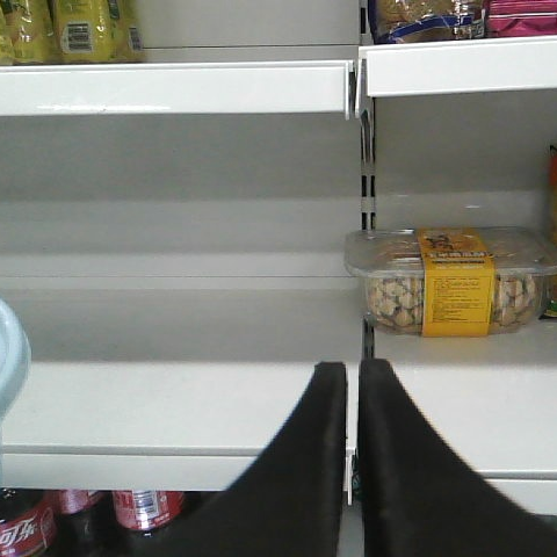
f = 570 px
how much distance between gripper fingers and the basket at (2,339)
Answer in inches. 10.3
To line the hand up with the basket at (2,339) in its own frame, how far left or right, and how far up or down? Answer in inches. left 7.1, down 3.0
